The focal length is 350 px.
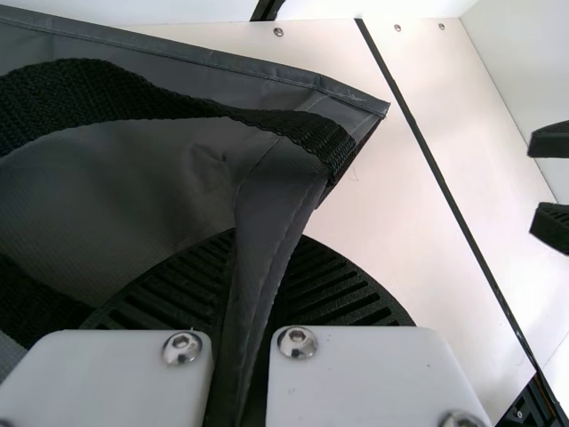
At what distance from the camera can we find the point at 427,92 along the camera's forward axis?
22.83 inches

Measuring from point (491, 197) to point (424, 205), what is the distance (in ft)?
0.546

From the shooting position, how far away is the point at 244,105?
14.10 inches

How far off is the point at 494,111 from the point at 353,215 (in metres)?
0.444

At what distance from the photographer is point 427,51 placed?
618mm

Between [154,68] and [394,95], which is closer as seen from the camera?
[154,68]

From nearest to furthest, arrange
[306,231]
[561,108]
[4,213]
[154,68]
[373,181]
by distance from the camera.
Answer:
[4,213] → [154,68] → [306,231] → [373,181] → [561,108]

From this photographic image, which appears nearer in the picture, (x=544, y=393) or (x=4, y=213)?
(x=4, y=213)

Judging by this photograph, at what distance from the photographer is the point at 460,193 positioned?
539 millimetres

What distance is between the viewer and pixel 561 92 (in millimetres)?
617

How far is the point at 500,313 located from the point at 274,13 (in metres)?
0.527

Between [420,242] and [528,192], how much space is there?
1.056ft

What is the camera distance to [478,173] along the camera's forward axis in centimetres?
57.7

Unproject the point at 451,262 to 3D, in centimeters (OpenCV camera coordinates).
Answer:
(23.3, 7.7, 48.3)

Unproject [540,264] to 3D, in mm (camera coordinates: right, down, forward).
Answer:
(435, 96, 581)

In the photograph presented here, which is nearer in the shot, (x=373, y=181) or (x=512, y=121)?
(x=373, y=181)

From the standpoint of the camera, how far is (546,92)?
24.90 inches

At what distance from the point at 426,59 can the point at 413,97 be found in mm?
108

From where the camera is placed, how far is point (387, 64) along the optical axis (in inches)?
21.70

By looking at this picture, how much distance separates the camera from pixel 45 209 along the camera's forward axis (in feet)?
0.778

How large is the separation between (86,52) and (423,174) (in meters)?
0.444

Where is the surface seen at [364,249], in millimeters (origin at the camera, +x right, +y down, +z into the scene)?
(96, 50, 420)

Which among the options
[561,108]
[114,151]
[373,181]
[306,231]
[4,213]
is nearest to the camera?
[4,213]
